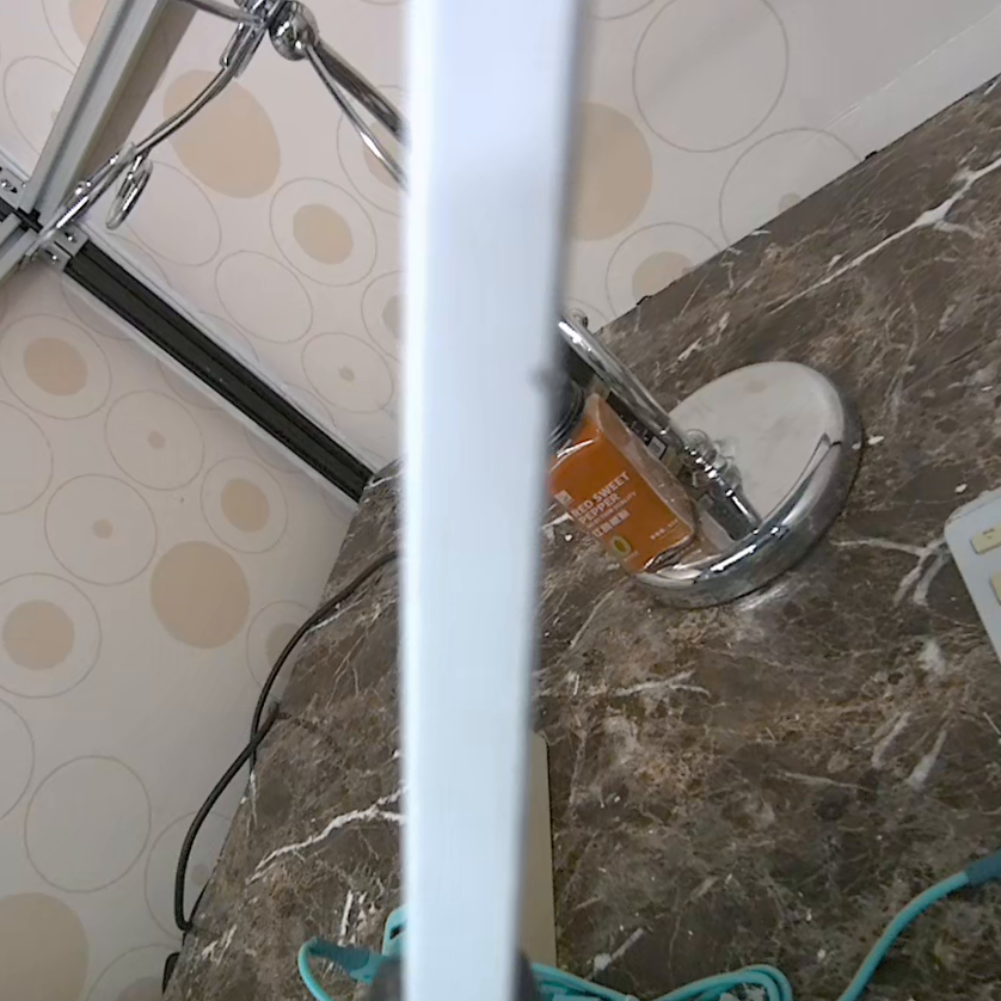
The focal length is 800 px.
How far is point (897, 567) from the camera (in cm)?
34.9
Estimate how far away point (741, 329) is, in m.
0.534
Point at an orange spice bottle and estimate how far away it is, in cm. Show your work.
Position in the image: (618, 492)
Opposite edges: (577, 522), (653, 456)
Size in the image = sqrt((653 - 577)**2 + (522 - 456)**2) = 101 px
Physical size ~ 4.8 cm
Depth = focal length * physical size / size in the image = 800 * 4.8 / 101 = 38.0 cm
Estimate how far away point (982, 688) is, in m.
0.296
